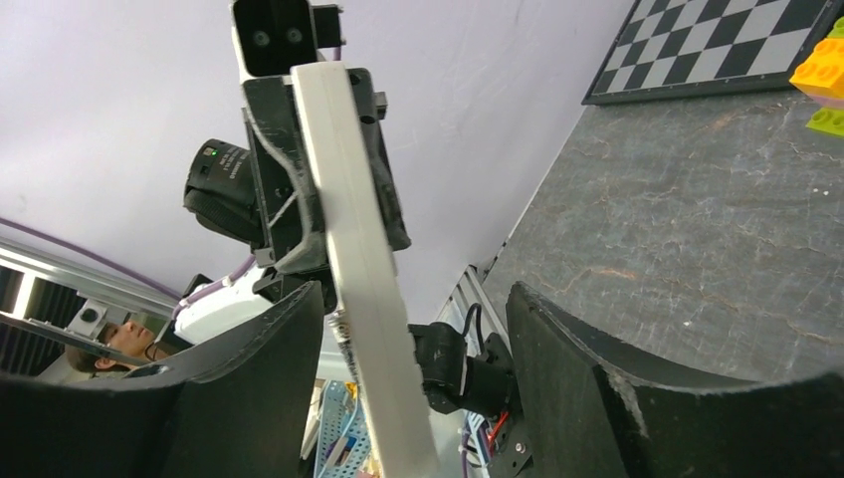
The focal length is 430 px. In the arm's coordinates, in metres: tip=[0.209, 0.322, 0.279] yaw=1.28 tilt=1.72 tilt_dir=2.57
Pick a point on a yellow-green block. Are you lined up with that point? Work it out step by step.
Yellow-green block: pixel (818, 121)
Going straight down, the gripper lands at: (415, 288)
Offset right in the picture ≈ 0.141 m
Offset up in the picture ≈ 0.191 m
Picture right, in the arm's axes = (cos(yaw), sin(yaw)) = (cos(1.28), sin(1.28)) = (0.287, 0.958)
Picture up, in the arm's axes = (-sin(yaw), cos(yaw)) = (-0.958, 0.287)
Move = offset right × picture right + offset up × picture up = 0.141 × (0.287, 0.958) + 0.191 × (-0.958, 0.287) = (-0.143, 0.190) m
New position = tip + move = (0.209, 0.322) + (-0.143, 0.190) = (0.066, 0.512) m
Length of the move = √((-0.143)² + 0.190²) = 0.238 m
Lined up (within 0.02 m)? 0.238 ≥ 0.02, so no
